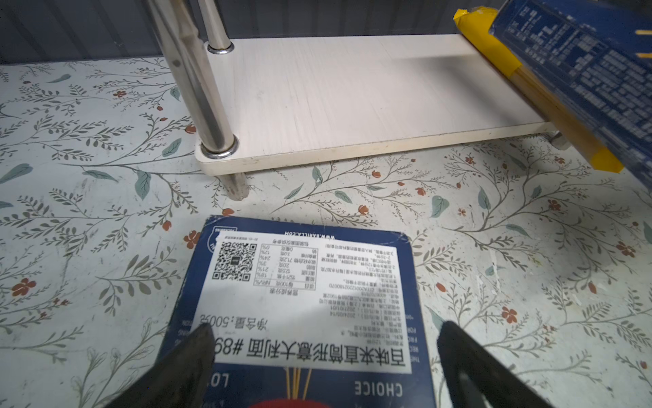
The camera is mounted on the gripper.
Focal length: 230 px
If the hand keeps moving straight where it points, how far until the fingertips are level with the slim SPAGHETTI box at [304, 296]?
That'd be 32 mm.
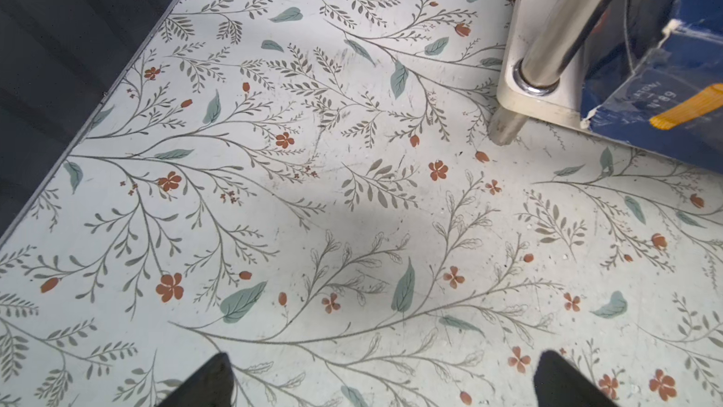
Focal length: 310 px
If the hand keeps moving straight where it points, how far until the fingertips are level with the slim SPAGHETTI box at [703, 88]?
That'd be 91 mm.
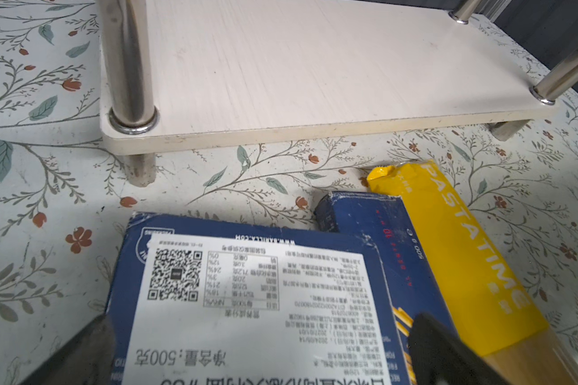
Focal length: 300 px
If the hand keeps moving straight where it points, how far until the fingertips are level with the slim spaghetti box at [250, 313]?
That'd be 31 mm.
